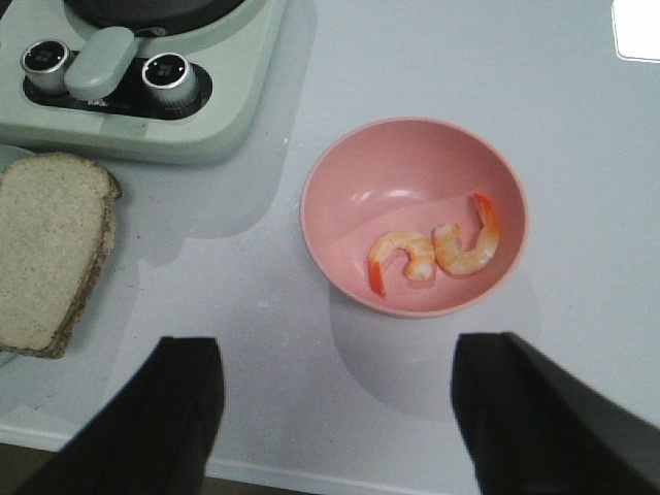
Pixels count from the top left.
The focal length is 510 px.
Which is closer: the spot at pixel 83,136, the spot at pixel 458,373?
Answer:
the spot at pixel 458,373
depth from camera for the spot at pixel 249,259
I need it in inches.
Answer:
14.2 inches
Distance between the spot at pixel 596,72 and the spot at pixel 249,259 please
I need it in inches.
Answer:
12.5 inches
